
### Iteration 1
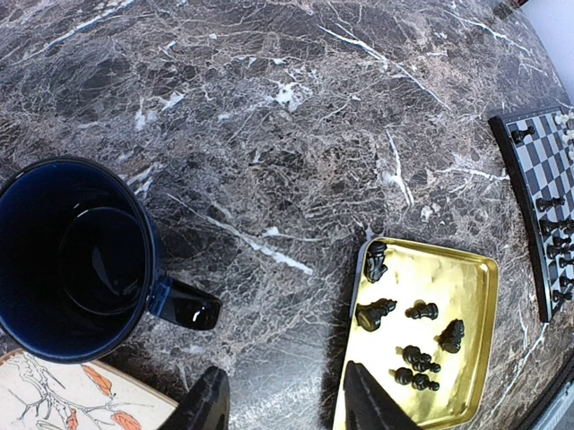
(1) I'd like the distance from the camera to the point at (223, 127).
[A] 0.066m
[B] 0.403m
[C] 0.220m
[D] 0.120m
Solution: C
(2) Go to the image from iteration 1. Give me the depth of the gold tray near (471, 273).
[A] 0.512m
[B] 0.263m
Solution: B

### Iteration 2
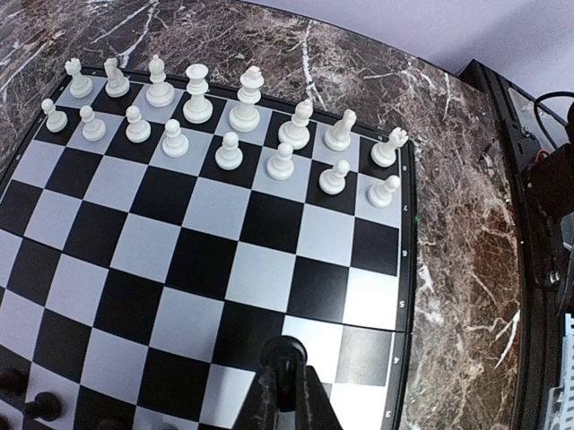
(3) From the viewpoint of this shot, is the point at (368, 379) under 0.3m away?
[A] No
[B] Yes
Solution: B
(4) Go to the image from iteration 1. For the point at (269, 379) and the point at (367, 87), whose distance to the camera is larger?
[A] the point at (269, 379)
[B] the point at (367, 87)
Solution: B
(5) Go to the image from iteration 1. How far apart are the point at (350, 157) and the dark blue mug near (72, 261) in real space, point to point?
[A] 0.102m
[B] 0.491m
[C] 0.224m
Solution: C
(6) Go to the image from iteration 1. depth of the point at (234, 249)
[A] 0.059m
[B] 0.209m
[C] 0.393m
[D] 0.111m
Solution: B
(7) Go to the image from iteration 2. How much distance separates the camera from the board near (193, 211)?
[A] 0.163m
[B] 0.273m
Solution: A
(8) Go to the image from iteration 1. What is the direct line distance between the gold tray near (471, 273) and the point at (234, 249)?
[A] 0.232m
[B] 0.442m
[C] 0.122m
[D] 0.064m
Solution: A
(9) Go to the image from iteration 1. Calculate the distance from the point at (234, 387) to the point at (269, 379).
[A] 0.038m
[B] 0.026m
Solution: B
